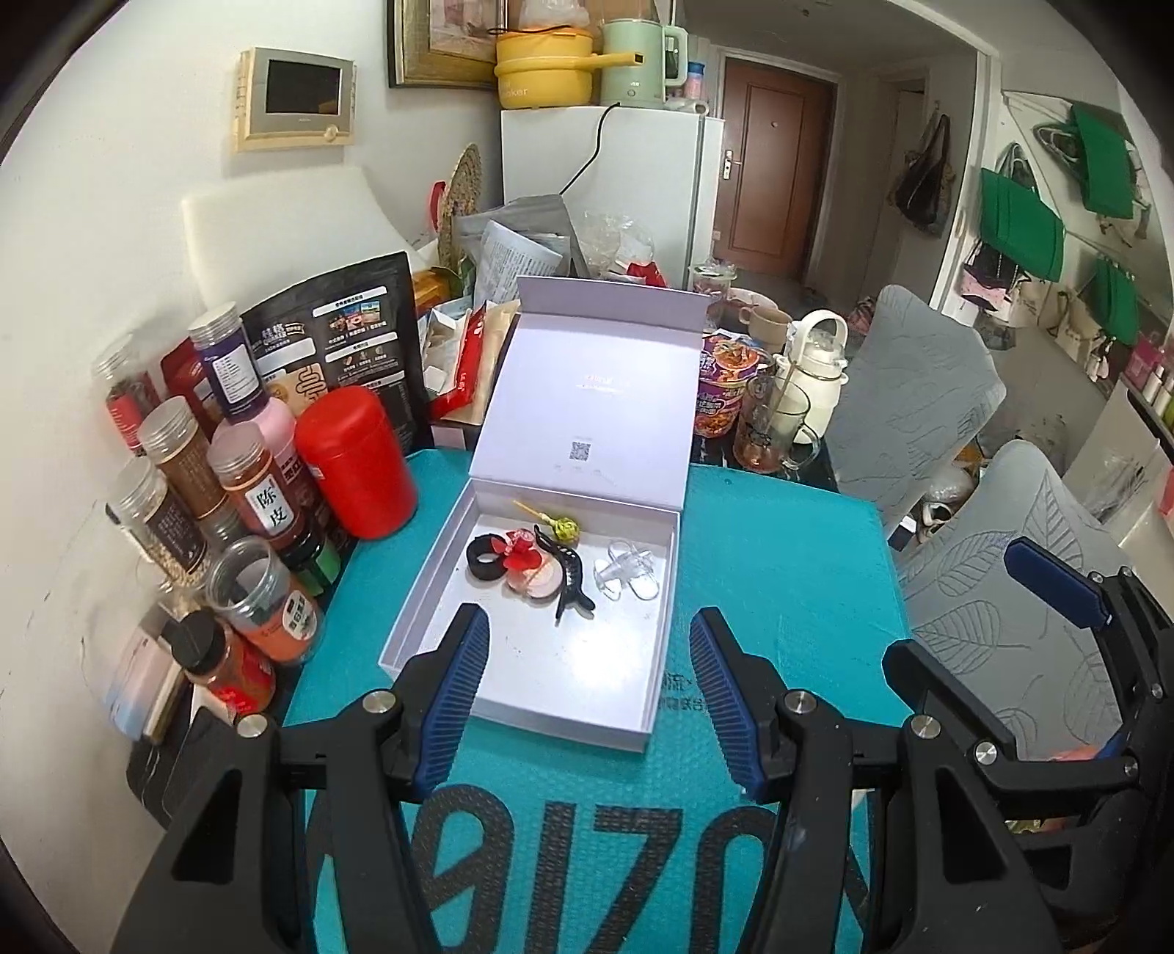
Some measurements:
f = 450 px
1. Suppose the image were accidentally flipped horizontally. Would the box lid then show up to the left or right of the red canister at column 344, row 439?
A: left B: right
A
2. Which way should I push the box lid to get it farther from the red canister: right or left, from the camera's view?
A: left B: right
B
